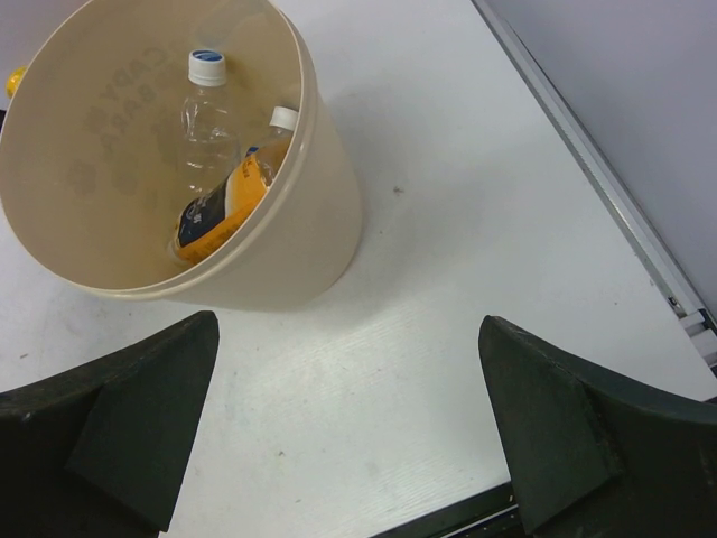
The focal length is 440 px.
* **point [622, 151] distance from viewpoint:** 44.7 centimeters.
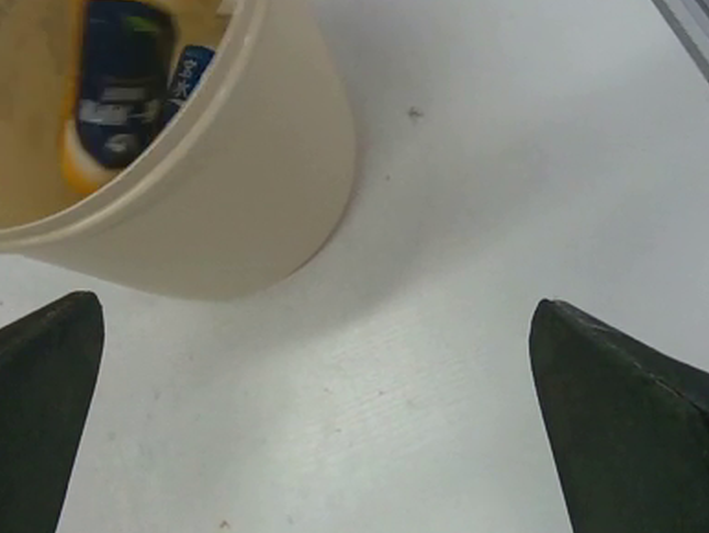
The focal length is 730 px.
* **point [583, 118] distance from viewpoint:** 48.5 centimeters.
